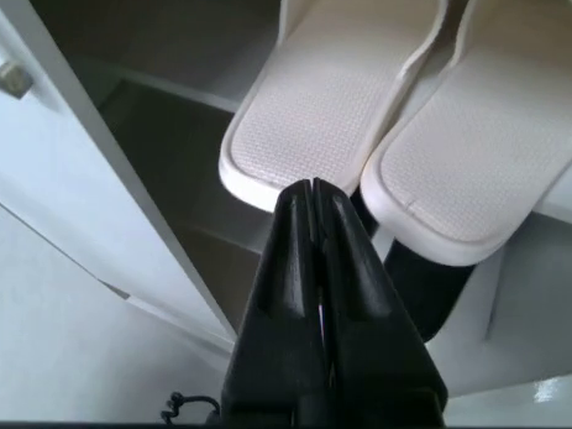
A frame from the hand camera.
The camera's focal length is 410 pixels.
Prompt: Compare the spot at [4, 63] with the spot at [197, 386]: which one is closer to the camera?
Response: The spot at [4, 63]

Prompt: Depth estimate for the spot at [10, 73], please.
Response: 24.3 cm

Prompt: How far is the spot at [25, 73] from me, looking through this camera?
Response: 24.8 cm

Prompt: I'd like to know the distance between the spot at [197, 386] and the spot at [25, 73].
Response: 60.6 cm

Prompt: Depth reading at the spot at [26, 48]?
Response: 22.9 cm

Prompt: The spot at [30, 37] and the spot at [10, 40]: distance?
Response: 1.1 cm

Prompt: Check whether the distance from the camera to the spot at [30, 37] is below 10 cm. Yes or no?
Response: No

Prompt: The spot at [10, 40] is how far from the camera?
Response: 22.9 cm

